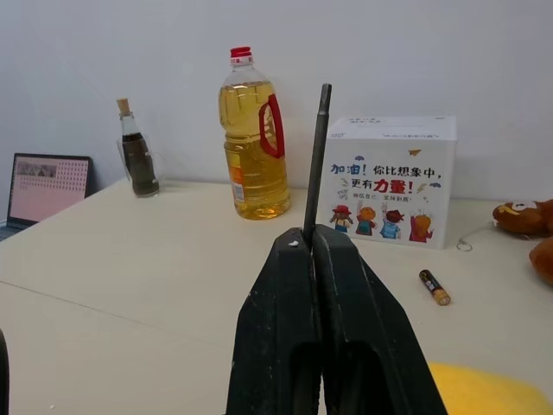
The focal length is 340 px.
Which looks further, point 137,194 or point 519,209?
point 137,194

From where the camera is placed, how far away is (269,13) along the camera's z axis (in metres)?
0.553

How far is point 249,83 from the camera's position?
520mm

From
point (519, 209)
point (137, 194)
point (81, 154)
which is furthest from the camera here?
point (81, 154)

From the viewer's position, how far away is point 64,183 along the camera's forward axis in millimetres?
890

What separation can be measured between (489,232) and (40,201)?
1056 millimetres

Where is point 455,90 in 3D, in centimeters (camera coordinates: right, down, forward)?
(27.8, -17.5, 50.7)

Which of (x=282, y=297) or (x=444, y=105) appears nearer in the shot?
(x=282, y=297)

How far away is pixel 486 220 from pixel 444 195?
0.139 metres

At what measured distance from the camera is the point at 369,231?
0.488 metres

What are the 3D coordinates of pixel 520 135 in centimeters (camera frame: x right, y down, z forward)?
(37.1, -10.5, 49.8)

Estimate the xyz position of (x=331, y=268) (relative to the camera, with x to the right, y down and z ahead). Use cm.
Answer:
(1.3, 1.4, 7.3)

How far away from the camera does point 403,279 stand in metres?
0.409

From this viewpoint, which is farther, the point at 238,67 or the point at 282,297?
the point at 238,67

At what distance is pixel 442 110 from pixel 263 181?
0.996ft

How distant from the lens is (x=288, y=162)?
660 mm

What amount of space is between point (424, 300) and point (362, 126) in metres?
0.254

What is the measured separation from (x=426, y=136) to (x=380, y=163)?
64 mm

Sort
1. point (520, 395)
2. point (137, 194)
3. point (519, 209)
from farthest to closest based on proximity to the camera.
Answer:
point (137, 194)
point (519, 209)
point (520, 395)

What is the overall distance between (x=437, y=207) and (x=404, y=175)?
5.9 centimetres

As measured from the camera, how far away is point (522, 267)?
40.3 cm

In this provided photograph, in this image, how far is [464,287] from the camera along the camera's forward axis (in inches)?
15.08

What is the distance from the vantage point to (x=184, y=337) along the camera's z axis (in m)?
0.360
